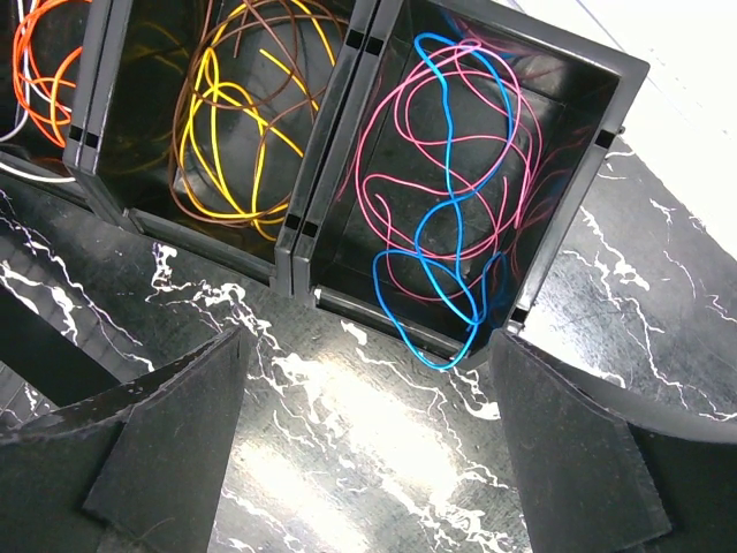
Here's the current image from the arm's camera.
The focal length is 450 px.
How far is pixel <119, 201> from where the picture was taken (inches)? Looks like 10.2 in.
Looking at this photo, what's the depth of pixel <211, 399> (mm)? Its depth is about 116 mm.
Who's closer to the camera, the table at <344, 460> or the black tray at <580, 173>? Should be the black tray.
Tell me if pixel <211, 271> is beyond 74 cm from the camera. nope
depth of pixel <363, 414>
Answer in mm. Estimated at 332 mm.
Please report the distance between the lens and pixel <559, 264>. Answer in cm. Around 29.2 cm.
